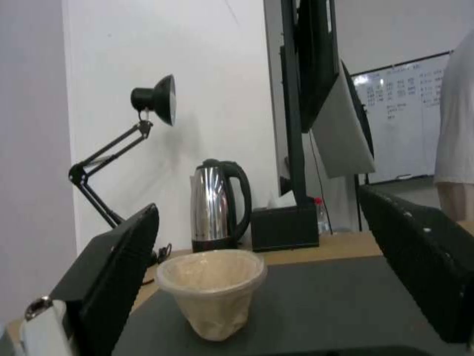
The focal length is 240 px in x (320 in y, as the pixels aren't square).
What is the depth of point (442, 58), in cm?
234.2
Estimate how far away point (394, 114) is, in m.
2.421
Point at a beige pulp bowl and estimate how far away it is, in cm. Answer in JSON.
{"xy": [212, 291], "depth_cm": 27.0}
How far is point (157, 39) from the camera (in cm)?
95.8
